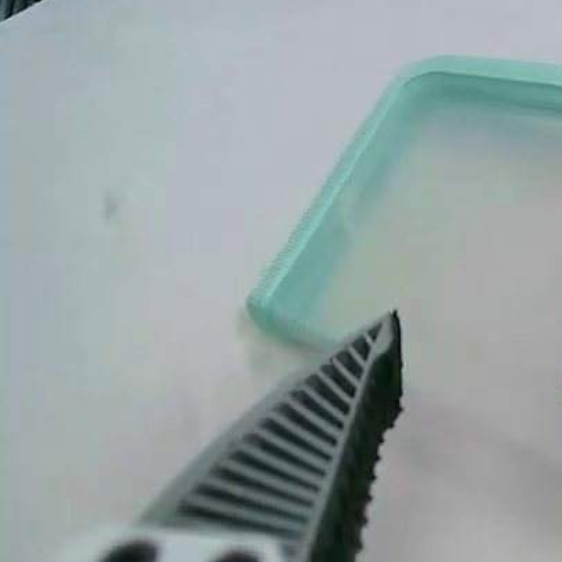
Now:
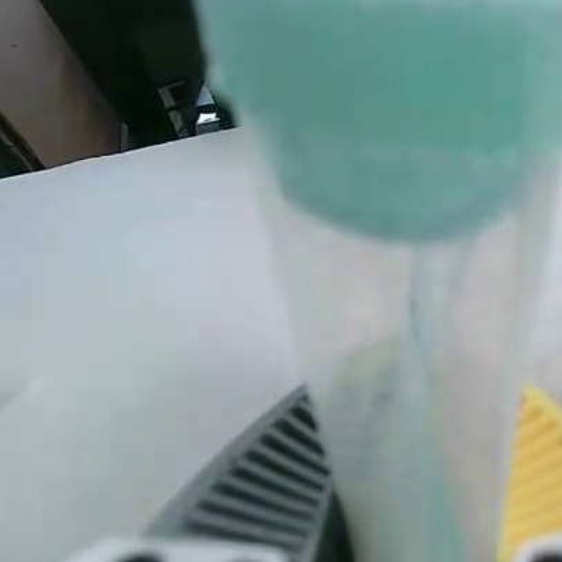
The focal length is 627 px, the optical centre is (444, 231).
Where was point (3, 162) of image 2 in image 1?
out of view
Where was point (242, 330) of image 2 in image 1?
[304, 111]
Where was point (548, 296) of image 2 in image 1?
out of view
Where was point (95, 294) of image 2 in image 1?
[150, 96]
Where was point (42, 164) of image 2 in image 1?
out of view
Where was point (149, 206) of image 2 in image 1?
out of view
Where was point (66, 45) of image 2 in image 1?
out of view
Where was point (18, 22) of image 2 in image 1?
out of view
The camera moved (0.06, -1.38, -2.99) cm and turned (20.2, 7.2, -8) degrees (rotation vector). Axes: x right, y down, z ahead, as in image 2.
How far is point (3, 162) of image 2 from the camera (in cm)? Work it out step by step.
Same point in image 1: out of view, so can't triangulate
Depth ≈ 91.7 cm
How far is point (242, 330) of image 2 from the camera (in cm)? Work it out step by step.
Same point in image 1: (304, 111)
Lens distortion: small
Without the rotation = (304, 111) rotated by (-20.2, -7.2, 8) degrees = (223, 309)
Disparity in y = 309 - 330 = -21 px
Pixels from centre = 309 - 231 = 78 px
Depth = (focal length · move down - pixels from centre · move ahead) / disparity = (627 · (-1.38) - 78 · (-2.99)) / (-21) = (-865.26 - (-233.22)) / (-21) = -632.04 / (-21) = 30.1 cm
